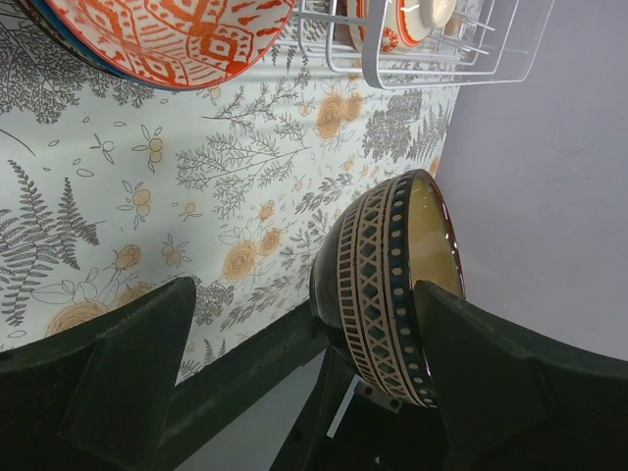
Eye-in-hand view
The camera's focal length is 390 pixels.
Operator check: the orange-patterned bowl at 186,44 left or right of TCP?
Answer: left
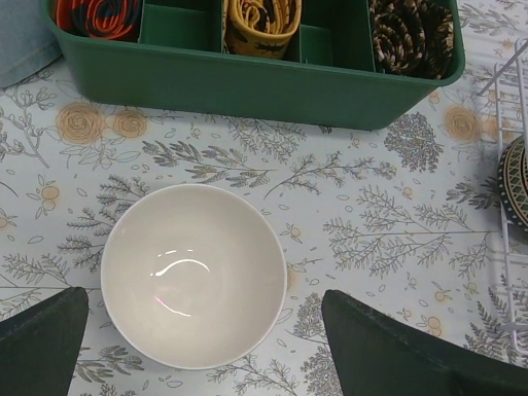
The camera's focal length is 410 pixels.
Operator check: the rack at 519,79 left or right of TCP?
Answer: right
